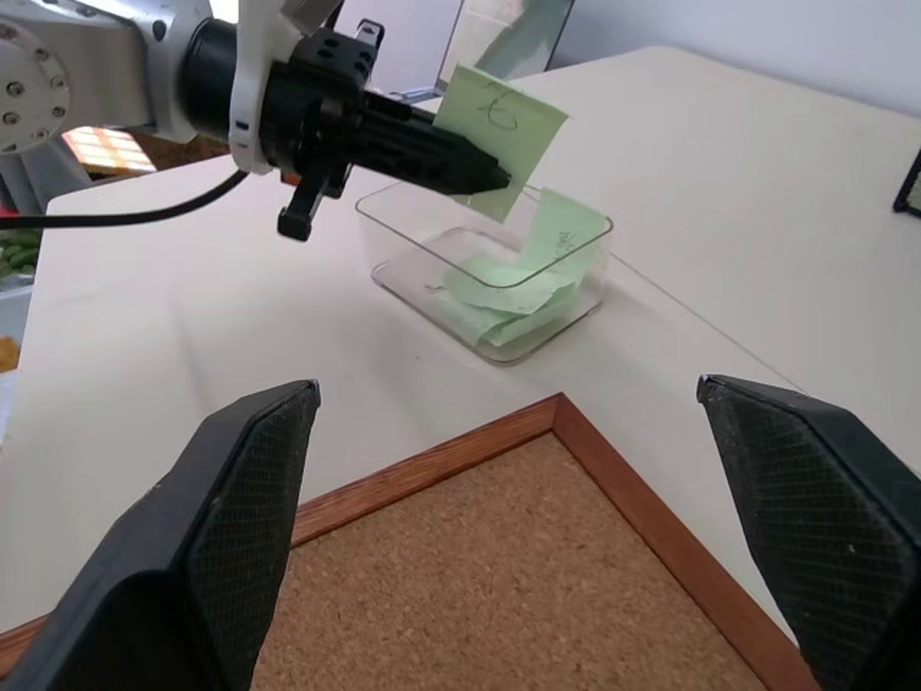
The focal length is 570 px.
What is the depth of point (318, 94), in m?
0.220
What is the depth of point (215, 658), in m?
0.061
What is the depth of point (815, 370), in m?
0.299
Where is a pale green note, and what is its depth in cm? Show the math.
Location: (504, 121)
Endpoints: (435, 118), (534, 167)
Apparent size = √((534 - 435)² + (167 - 118)²) = 110 px
Real size ≈ 4.9 cm
Distance = focal length · real size / apparent size = 570 · 4.9 / 110 = 25.4 cm
